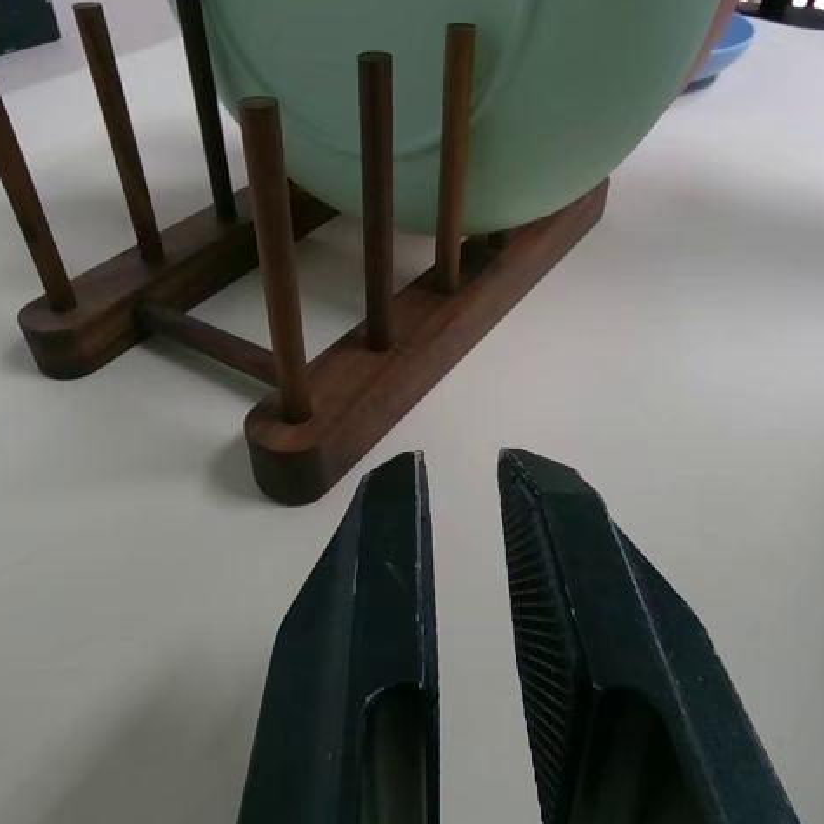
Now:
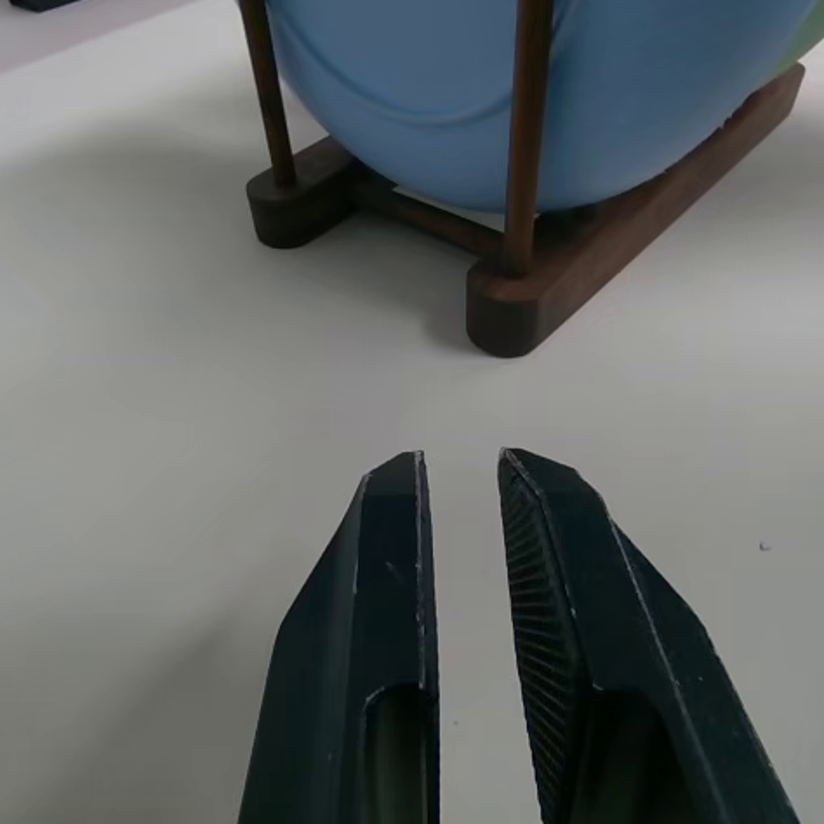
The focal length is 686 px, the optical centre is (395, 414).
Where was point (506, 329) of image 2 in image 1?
[289, 478]
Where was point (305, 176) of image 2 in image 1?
[88, 301]
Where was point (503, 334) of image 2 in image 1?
[287, 483]
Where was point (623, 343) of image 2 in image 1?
hidden
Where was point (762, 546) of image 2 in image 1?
hidden
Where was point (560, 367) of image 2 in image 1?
hidden
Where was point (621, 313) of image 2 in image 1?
[424, 442]
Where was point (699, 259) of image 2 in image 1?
[506, 378]
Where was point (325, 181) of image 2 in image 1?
[109, 307]
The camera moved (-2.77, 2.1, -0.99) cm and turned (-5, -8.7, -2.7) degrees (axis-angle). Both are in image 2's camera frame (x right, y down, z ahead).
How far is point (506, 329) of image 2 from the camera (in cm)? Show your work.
In image 1: (289, 478)
Lens distortion: small
Without the rotation = (289, 478) rotated by (5, 8.7, 2.7) degrees = (393, 415)
Shift in x = 393 − 506 = -113 px
Pixels from centre = 393 − 395 = -2 px
Depth = (focal length × move right − pixels from centre × move ahead) ÷ shift = (686 × (-2.77) − (-2) × (-0.99)) ÷ (-113) = (-1900.22 − 1.98) ÷ (-113) = -1902.2 ÷ (-113) = 16.8 cm
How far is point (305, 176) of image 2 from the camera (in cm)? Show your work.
In image 1: (88, 301)
Lens distortion: small
Without the rotation = (88, 301) rotated by (5, 8.7, 2.7) degrees = (208, 235)
Shift in x = 208 − 305 = -97 px
Pixels from centre = 208 − 395 = -187 px
Depth = (focal length × move right − pixels from centre × move ahead) ÷ shift = (686 × (-2.77) − (-187) × (-0.99)) ÷ (-97) = (-1900.22 − 185.13) ÷ (-97) = -2085.35 ÷ (-97) = 21.5 cm
